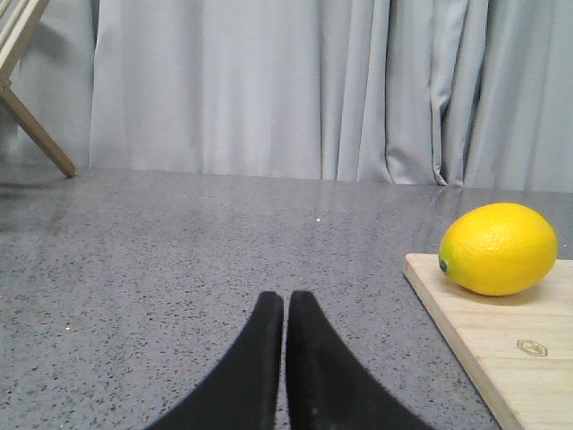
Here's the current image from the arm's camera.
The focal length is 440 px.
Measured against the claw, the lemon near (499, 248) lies right.
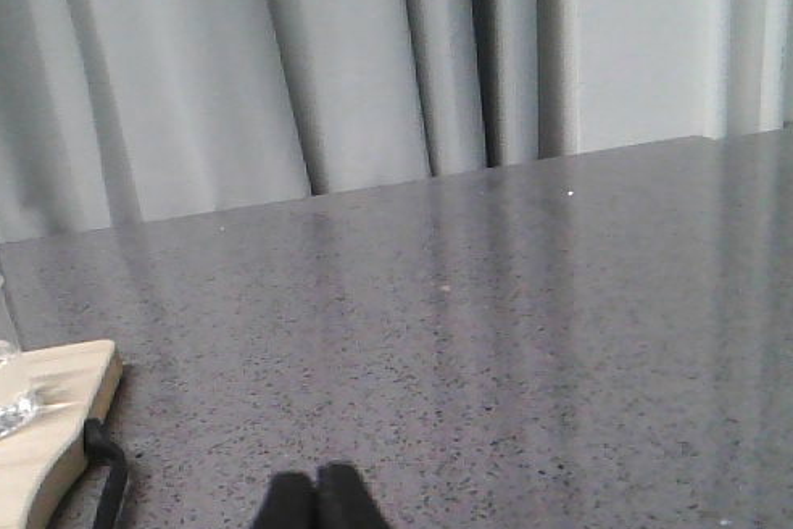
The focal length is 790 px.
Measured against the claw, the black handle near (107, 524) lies left.
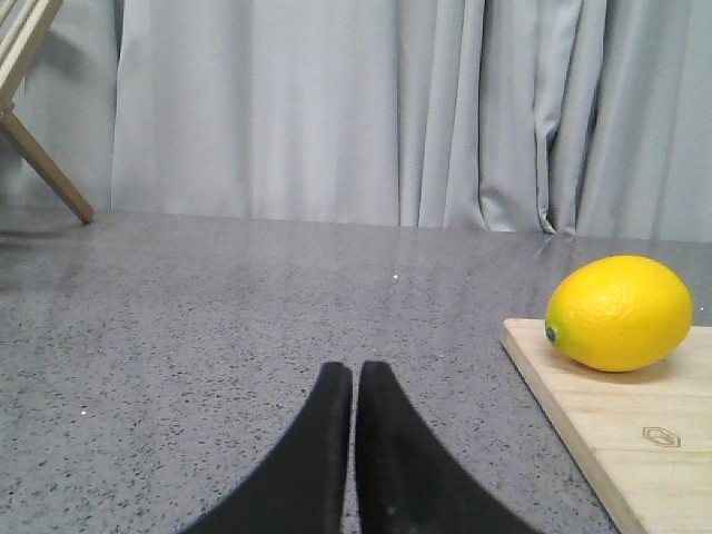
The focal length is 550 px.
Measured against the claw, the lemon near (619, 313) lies right.
